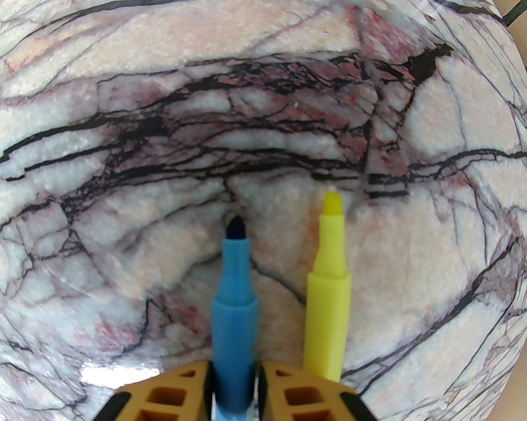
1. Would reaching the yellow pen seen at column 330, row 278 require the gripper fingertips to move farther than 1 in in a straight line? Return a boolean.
True
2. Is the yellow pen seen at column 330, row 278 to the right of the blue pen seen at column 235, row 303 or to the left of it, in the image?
Right
